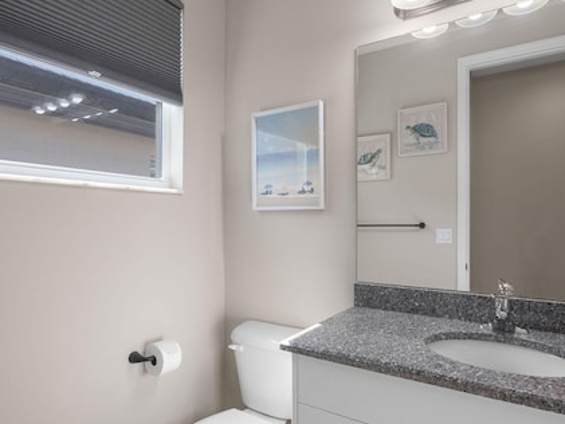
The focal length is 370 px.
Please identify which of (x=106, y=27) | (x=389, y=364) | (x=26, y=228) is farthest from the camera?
(x=106, y=27)

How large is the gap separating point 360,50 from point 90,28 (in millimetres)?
1081

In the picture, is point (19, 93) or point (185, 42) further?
point (185, 42)

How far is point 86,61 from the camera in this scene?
4.75 ft

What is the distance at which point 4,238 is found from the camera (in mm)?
1214

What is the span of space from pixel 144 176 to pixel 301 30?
1011mm

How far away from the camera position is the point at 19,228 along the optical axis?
1247mm

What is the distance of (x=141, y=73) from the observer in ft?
5.36

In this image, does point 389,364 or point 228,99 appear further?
point 228,99

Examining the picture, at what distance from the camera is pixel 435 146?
1.43 meters

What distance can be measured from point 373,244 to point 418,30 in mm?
878

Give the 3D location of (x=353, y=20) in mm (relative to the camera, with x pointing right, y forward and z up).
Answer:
(314, 1626, 833)

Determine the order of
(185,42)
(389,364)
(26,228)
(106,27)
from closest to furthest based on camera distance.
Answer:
(389,364)
(26,228)
(106,27)
(185,42)

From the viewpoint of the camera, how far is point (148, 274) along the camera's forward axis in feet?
5.34

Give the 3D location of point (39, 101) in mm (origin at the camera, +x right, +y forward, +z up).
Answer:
(-902, 1410, 409)

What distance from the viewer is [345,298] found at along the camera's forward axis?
162 centimetres

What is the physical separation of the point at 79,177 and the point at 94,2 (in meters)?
0.69

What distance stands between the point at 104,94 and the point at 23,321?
3.12ft

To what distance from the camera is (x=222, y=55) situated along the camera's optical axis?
6.66ft

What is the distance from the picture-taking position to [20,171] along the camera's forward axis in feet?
4.31

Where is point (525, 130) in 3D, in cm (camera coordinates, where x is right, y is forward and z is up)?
(86, 129, 29)

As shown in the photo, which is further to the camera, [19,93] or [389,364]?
[19,93]

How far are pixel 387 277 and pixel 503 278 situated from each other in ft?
1.38
